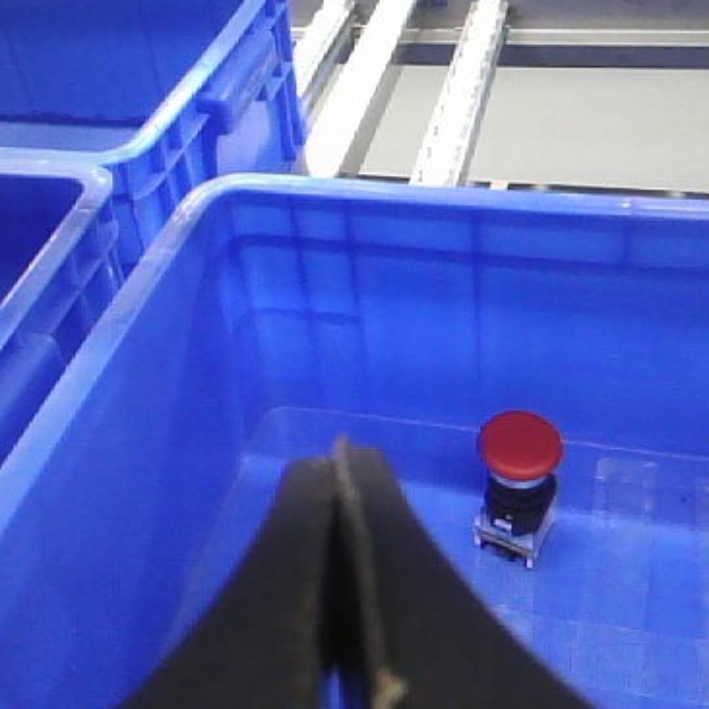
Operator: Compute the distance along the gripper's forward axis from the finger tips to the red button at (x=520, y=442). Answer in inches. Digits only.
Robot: 11.4
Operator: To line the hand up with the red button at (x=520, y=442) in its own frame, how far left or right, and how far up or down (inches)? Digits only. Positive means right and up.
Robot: [3.5, -6.4]
